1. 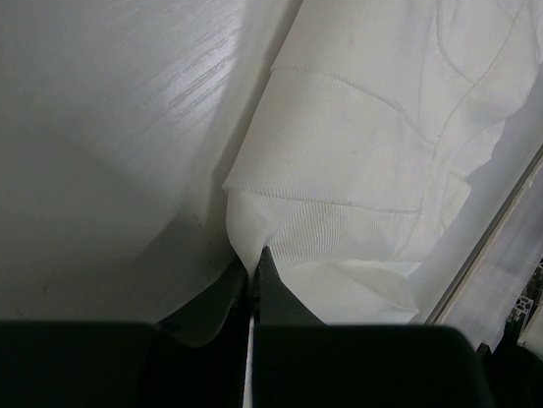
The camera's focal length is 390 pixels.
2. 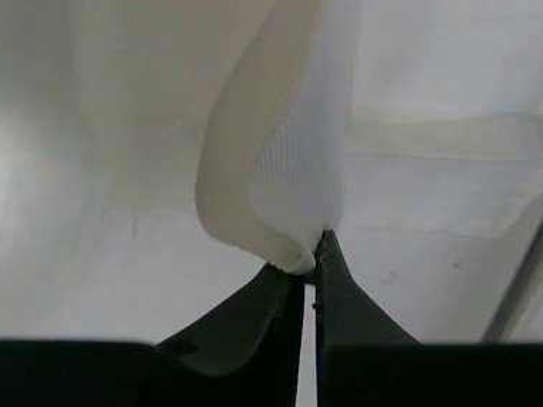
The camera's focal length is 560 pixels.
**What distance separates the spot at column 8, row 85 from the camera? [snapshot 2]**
The spot at column 8, row 85 has a depth from the camera of 18.2 centimeters.

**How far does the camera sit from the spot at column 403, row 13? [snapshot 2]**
Measured from the camera, the spot at column 403, row 13 is 22.2 centimeters away.

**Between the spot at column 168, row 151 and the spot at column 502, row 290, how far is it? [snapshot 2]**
The direct distance between the spot at column 502, row 290 and the spot at column 168, row 151 works out to 20.9 centimeters.

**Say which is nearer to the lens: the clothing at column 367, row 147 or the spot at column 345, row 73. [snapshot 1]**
In the depth comparison of the clothing at column 367, row 147 and the spot at column 345, row 73, the closer one is the spot at column 345, row 73.

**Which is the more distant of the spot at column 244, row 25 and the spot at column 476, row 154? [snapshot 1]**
Of the spot at column 244, row 25 and the spot at column 476, row 154, the one with the larger depth is the spot at column 476, row 154.

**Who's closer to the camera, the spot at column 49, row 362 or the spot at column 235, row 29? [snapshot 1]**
Comparing the spot at column 49, row 362 with the spot at column 235, row 29, the nearer to the camera is the spot at column 49, row 362.

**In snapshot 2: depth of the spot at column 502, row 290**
The spot at column 502, row 290 is at a depth of 31.1 centimeters.

